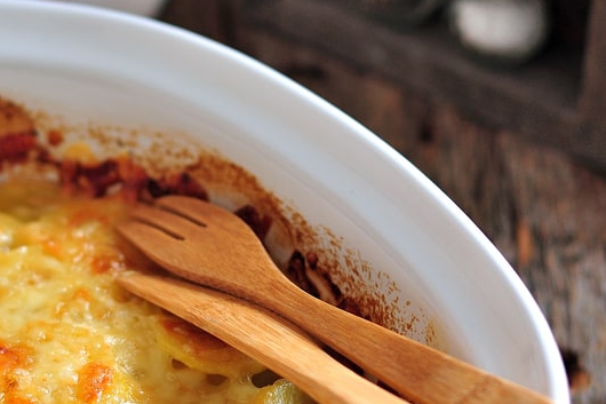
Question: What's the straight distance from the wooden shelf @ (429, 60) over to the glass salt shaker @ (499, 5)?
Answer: 5.0 cm

